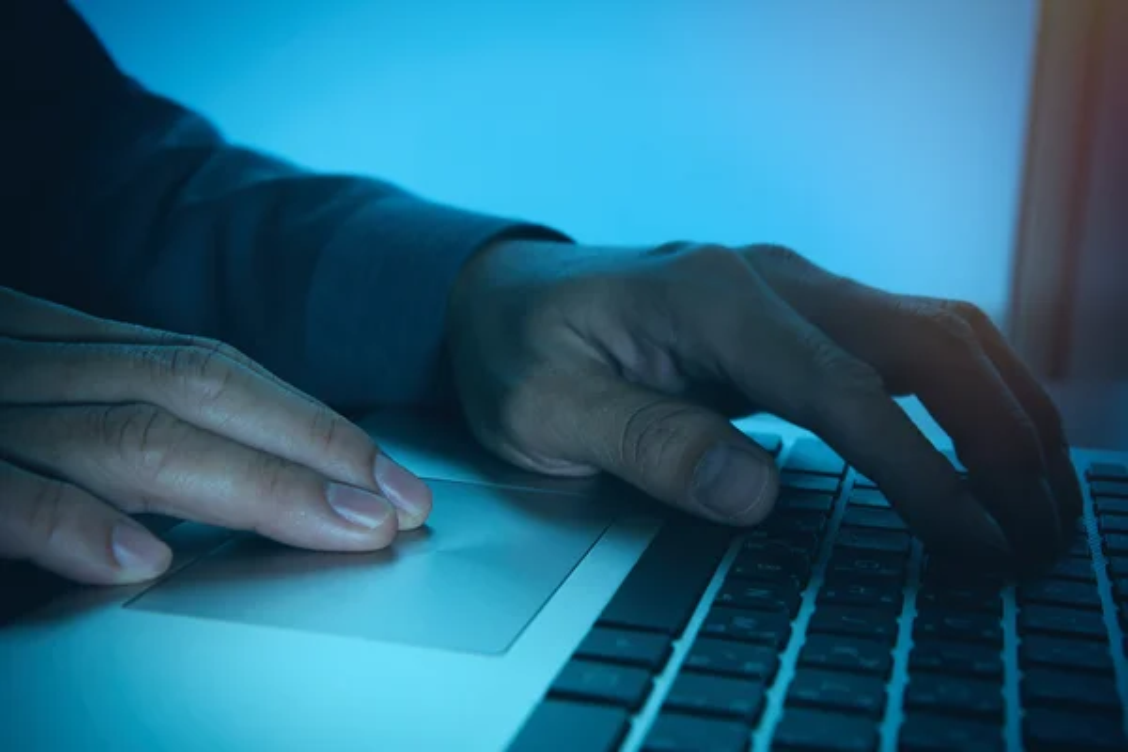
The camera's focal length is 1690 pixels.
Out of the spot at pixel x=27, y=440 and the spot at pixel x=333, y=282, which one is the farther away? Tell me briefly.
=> That would be the spot at pixel x=333, y=282.
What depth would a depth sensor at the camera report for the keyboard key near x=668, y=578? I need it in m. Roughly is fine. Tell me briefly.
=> Looks like 0.34 meters.
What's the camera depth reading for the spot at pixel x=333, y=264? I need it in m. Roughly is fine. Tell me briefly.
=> It's about 0.48 meters away.
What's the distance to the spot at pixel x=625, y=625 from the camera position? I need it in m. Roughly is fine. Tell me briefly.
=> Depth: 0.32 meters.
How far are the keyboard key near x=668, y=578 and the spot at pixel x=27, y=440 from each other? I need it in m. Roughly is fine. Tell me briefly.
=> Somewhere around 0.14 meters.
